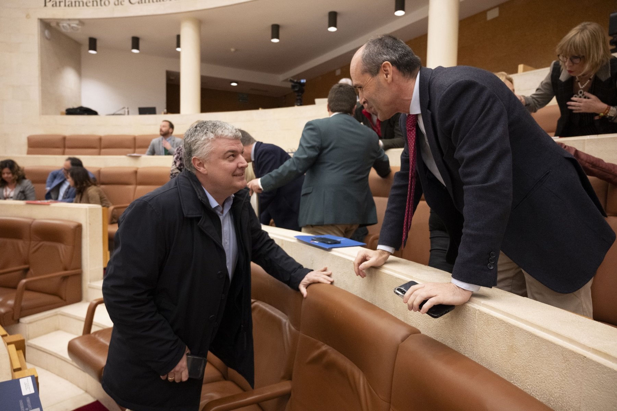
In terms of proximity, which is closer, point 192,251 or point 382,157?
point 192,251

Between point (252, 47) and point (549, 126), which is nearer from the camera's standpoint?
point (549, 126)

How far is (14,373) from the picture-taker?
4.70 ft

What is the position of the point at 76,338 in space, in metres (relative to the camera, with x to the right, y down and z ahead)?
(-1.37, 0.79, 2.43)

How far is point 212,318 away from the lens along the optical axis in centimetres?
146

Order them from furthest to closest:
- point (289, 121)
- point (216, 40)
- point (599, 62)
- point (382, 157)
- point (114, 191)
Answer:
point (216, 40), point (289, 121), point (114, 191), point (382, 157), point (599, 62)

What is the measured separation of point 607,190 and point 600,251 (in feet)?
3.32

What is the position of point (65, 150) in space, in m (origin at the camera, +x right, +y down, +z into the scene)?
(-5.13, -1.17, 8.66)

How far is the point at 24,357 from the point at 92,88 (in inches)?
441

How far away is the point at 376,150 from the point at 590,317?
147 cm

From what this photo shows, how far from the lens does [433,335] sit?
1104 mm

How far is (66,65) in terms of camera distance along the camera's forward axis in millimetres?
10484

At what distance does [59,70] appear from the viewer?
33.4ft

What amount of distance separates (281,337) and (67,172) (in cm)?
451

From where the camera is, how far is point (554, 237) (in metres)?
1.00

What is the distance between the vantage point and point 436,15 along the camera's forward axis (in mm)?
6312

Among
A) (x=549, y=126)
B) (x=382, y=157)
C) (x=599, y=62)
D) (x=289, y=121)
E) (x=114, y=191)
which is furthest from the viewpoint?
(x=289, y=121)

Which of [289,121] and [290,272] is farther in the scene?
[289,121]

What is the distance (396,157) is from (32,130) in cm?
936

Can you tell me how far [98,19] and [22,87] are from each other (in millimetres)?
2352

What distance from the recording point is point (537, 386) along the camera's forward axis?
0.81 m

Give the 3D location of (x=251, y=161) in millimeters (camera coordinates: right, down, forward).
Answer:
(-377, -293, 2703)

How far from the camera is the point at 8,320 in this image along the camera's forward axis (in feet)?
10.0
